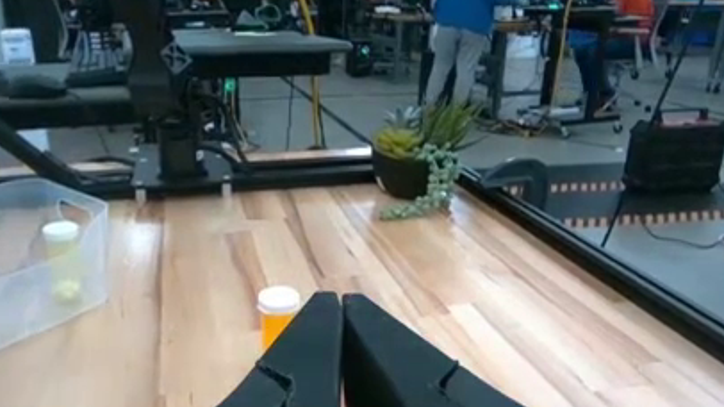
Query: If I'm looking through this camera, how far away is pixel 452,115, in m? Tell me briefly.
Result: Measured from the camera, pixel 452,115 is 0.715m away.
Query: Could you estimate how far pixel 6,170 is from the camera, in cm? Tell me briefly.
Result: The z-distance from the camera to pixel 6,170 is 73.7cm.
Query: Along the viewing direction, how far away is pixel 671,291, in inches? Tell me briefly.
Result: The distance from the camera to pixel 671,291 is 19.5in.
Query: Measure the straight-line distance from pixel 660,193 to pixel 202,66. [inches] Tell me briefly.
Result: The distance separating pixel 660,193 and pixel 202,66 is roughly 123.9in.
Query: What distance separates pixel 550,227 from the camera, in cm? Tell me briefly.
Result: Pixel 550,227 has a depth from the camera of 62.0cm.
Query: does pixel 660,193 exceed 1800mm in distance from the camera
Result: Yep.
